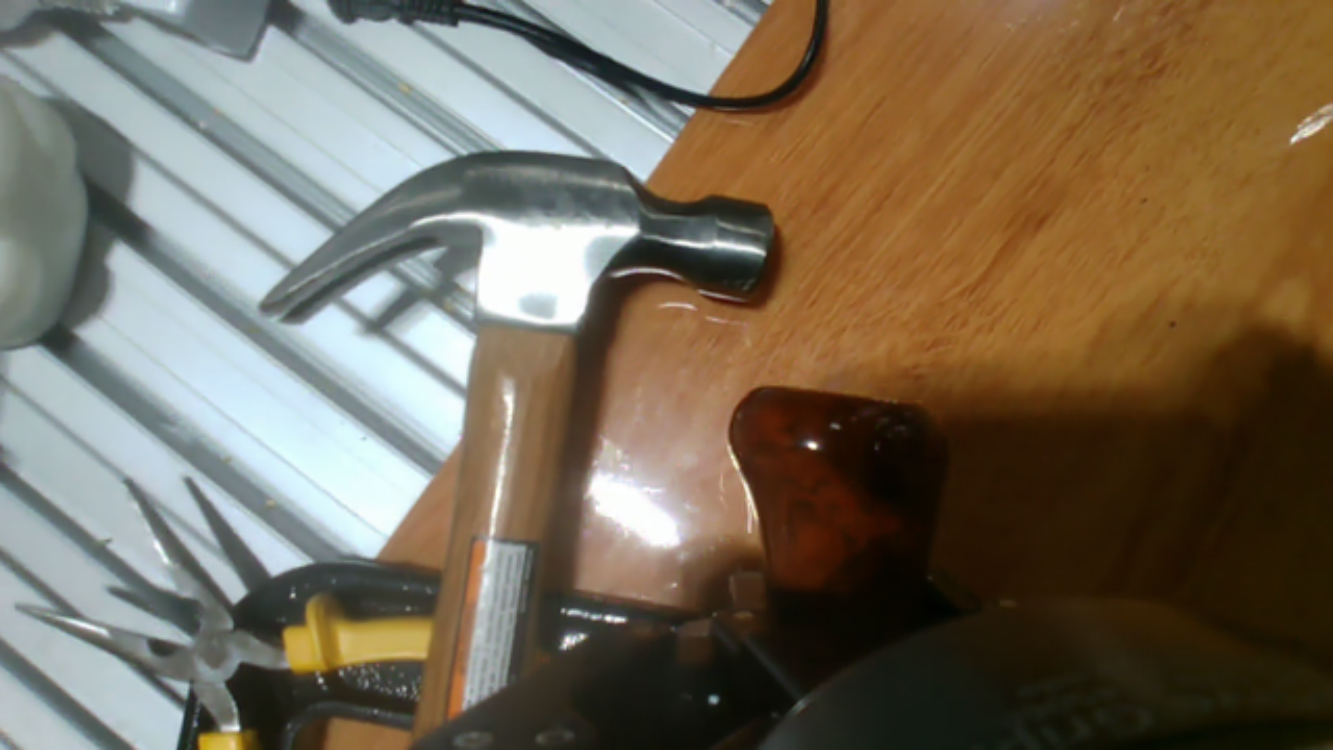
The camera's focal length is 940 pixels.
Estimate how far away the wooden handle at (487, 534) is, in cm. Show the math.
Physical size ≈ 2.6 cm
Endpoints: (452, 529), (542, 543)
Size in pixels = √((542 - 452)² + (543 - 529)²) = 91 px
Distance = focal length × physical size / size in pixels = 940 × 2.6 / 91 = 26.9 cm
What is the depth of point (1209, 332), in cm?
28.9
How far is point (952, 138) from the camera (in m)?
0.300
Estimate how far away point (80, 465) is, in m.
0.318
